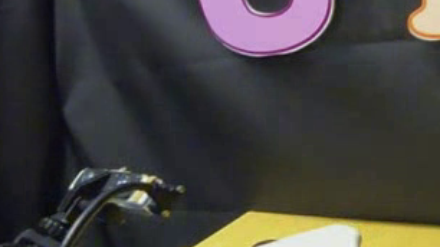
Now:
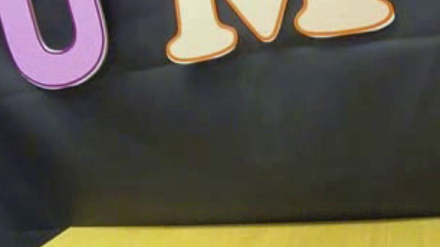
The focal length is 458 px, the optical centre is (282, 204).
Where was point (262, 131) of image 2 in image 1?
out of view
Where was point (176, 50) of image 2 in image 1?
[419, 24]
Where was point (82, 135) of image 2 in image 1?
[283, 111]
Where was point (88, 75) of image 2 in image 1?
[305, 43]
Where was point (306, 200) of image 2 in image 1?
out of view
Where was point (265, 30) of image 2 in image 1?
out of view
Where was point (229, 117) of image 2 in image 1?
out of view
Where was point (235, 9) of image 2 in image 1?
out of view
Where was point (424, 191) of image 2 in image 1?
out of view
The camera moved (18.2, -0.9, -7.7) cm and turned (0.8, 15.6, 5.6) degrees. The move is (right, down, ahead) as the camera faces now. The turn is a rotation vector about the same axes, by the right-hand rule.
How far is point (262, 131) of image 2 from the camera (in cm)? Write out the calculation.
Match in image 1: out of view, so can't triangulate
Estimated depth ≈ 76.7 cm
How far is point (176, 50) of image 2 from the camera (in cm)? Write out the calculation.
Match in image 1: (419, 24)
Lens distortion: too large to triangulate
Estimated depth ≈ 72.4 cm
